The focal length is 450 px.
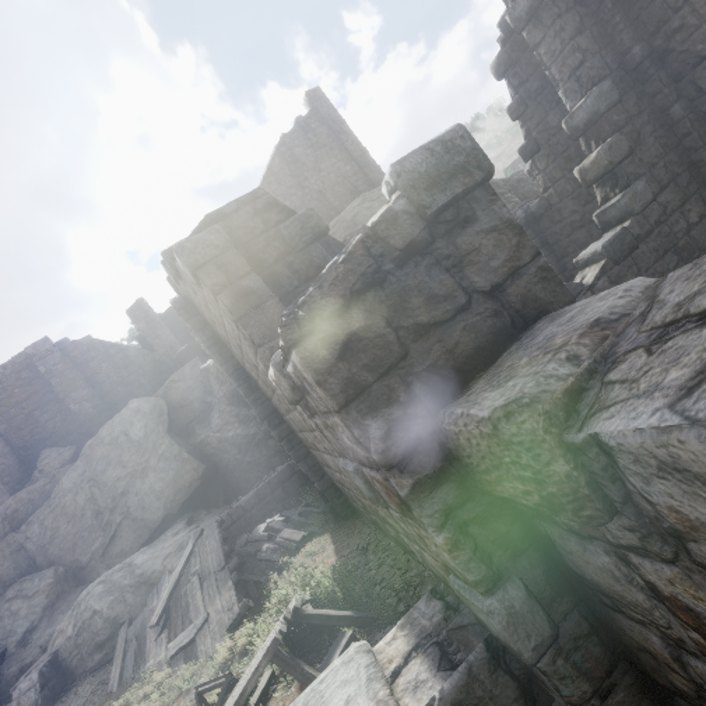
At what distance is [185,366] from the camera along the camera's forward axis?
2316 centimetres

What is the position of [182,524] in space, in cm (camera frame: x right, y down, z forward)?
(-664, 672, 1738)

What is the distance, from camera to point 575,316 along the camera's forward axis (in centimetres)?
166

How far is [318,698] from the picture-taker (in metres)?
2.46

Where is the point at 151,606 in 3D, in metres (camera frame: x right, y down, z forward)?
(-5.20, 6.55, 11.47)

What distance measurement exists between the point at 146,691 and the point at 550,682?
31.3 ft

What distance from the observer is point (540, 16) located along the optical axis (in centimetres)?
885

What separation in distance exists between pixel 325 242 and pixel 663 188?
6.79m

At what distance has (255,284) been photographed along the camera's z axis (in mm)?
6272

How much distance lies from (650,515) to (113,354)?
2933 centimetres

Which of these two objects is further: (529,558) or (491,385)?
(529,558)

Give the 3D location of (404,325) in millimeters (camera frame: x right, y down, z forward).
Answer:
(230, -122, 1978)

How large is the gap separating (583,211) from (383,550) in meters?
9.99

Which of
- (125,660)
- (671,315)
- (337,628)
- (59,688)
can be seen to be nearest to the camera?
(671,315)

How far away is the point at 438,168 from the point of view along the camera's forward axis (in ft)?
6.93

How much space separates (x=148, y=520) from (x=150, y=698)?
12.0 meters

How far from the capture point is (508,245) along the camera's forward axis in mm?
2173

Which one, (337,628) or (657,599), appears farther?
(337,628)

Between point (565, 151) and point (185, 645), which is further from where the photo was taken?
point (565, 151)

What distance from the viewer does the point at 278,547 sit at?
11.1 m

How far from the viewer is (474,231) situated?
214 cm

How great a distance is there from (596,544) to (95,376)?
29013 millimetres

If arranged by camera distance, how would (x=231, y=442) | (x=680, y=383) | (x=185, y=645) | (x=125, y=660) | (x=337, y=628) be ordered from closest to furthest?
(x=680, y=383) < (x=337, y=628) < (x=185, y=645) < (x=125, y=660) < (x=231, y=442)
